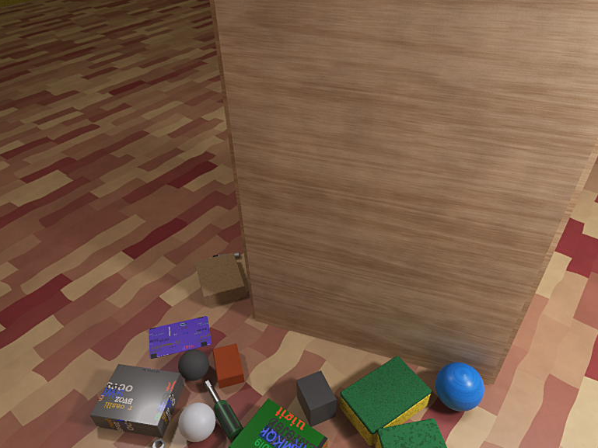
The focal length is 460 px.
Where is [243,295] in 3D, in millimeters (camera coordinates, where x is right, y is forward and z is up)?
(-86, 712, -112)

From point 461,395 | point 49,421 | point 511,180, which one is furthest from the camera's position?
point 49,421

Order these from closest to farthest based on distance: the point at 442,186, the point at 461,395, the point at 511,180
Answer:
the point at 511,180 → the point at 442,186 → the point at 461,395

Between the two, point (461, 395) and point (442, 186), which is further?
point (461, 395)

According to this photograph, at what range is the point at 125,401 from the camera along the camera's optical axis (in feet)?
1.80

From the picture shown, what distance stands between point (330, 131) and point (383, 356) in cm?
34.0

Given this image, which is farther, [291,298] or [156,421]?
[291,298]

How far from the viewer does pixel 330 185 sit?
0.48m

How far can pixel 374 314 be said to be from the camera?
578mm

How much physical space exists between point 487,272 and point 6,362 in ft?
2.10

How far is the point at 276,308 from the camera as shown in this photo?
2.101ft

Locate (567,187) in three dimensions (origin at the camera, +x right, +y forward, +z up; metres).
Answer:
(0.232, 0.394, 0.032)

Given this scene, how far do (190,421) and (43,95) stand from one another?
3.947 ft

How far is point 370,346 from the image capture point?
0.62m

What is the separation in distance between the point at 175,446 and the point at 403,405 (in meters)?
0.27

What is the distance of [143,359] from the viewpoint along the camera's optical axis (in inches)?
24.74

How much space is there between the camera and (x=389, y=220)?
1.574ft

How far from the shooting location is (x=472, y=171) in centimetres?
41.4

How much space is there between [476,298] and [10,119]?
1.26 meters

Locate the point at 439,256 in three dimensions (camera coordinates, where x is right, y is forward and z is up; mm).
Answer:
(151, 486, -35)

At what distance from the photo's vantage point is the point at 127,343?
0.65 meters

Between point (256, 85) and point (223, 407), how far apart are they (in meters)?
0.38
